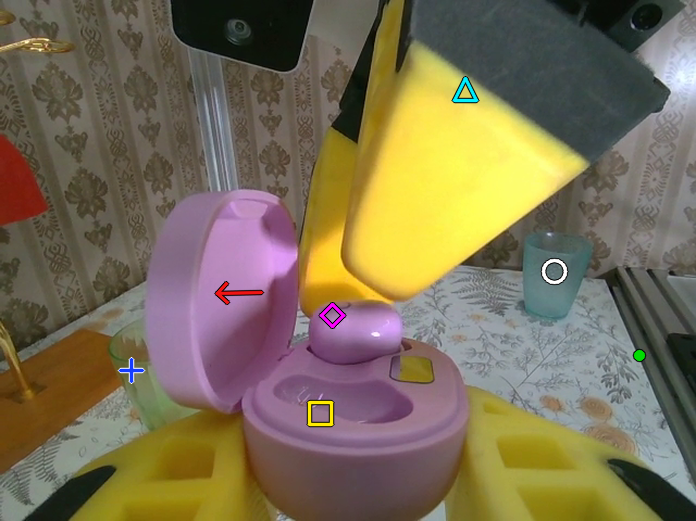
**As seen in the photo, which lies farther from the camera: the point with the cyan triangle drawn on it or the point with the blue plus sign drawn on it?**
the point with the blue plus sign drawn on it

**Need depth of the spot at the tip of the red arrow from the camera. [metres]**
0.081 m

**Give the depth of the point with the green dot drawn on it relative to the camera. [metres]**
0.469 m

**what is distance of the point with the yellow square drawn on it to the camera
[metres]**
0.065 m

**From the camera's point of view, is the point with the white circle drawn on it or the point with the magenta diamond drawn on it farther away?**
the point with the white circle drawn on it

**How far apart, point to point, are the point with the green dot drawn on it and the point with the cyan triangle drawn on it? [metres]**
0.523 m

